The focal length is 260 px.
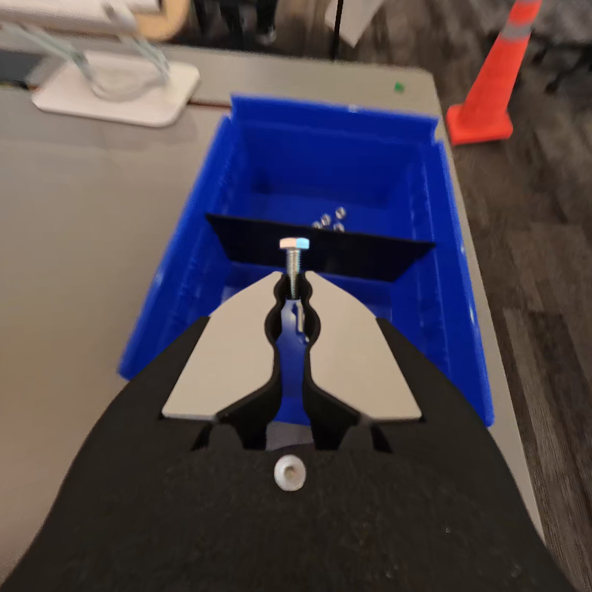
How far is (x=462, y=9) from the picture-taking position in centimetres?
227.0

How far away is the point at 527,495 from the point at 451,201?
25.3 centimetres

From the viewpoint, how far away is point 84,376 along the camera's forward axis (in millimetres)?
239

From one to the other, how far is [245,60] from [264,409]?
0.629 meters

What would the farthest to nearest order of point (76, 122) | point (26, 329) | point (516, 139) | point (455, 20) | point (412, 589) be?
point (455, 20) → point (516, 139) → point (76, 122) → point (26, 329) → point (412, 589)

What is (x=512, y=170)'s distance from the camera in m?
1.445

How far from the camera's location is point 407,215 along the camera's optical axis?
0.933 feet

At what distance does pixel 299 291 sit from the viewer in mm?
128

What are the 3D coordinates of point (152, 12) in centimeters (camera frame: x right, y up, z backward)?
(-15.5, 30.7, -27.4)

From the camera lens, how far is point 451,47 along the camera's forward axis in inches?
78.30

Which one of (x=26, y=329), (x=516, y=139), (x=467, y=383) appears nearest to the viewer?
(x=467, y=383)

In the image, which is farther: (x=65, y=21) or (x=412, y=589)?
(x=65, y=21)

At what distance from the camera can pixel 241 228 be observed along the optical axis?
232 mm

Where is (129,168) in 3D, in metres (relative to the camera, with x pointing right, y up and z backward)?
(-0.229, 0.176, -0.351)

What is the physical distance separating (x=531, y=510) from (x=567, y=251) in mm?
1534

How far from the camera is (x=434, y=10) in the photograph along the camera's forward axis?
7.379ft

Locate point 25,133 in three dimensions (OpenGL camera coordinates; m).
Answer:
(-0.393, 0.237, -0.369)

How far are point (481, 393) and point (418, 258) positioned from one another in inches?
4.97

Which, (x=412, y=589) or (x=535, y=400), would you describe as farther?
(x=535, y=400)

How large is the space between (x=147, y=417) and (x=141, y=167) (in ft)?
1.309

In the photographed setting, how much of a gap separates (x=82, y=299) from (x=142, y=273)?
63mm

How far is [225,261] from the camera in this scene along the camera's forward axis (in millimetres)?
275

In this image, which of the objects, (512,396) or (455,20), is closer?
(512,396)
